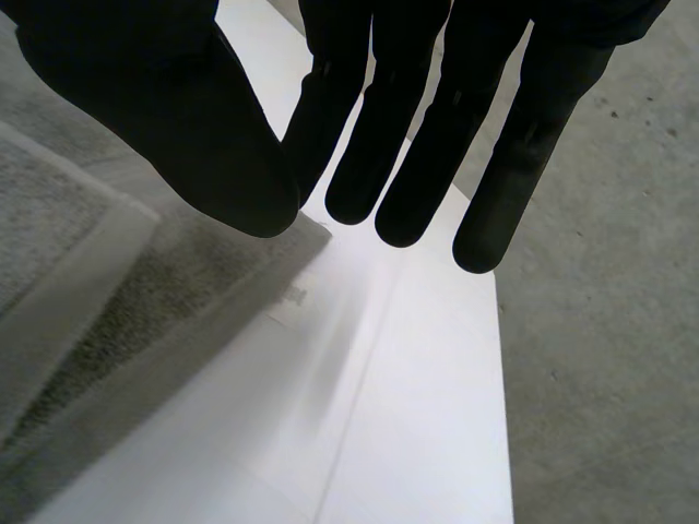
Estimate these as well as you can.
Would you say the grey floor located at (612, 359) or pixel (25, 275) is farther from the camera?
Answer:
The grey floor located at (612, 359).
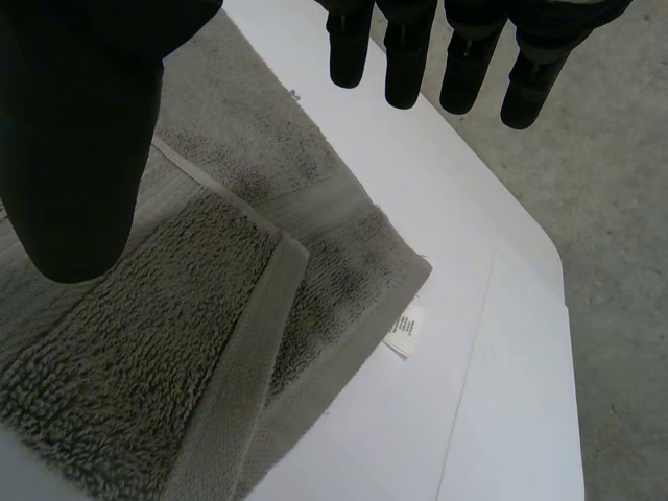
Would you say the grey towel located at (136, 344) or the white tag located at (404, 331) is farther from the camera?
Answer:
The white tag.
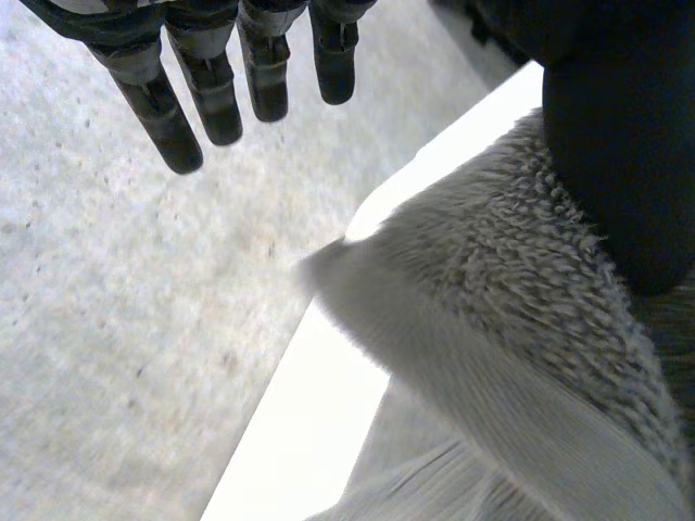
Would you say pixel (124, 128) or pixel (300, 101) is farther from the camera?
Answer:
Pixel (300, 101).
